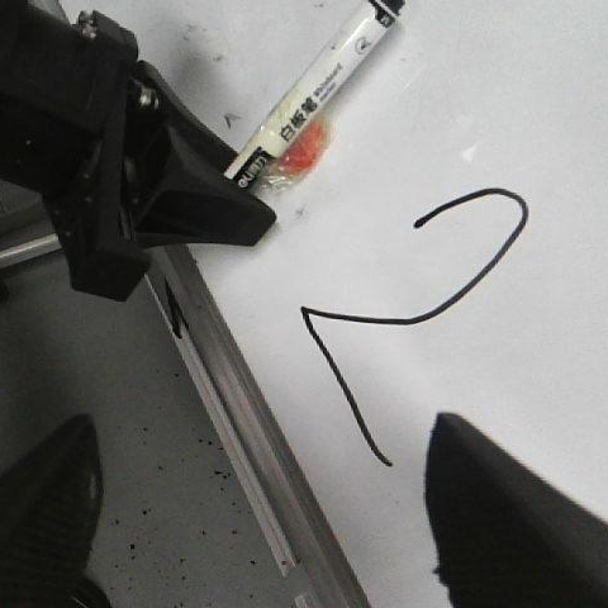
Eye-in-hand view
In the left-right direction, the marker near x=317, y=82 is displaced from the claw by 1.9cm right.
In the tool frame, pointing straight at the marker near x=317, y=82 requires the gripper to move up.
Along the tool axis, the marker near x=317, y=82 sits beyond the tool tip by 16.7cm.
